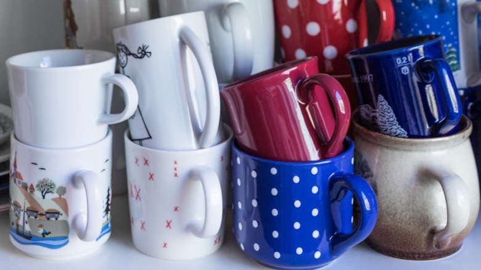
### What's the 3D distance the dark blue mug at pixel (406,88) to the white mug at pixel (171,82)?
Taking depth into account, the dark blue mug at pixel (406,88) and the white mug at pixel (171,82) are 18.0 centimetres apart.

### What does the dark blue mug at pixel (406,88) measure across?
The real-world width of the dark blue mug at pixel (406,88) is close to 8.7 centimetres.

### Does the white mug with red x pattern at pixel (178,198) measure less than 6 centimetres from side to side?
No.

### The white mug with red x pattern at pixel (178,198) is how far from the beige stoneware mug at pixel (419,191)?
In the real scene, the beige stoneware mug at pixel (419,191) and the white mug with red x pattern at pixel (178,198) are separated by 18.6 centimetres, point to point.

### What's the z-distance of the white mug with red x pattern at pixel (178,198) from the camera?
The white mug with red x pattern at pixel (178,198) is at a depth of 63.8 centimetres.

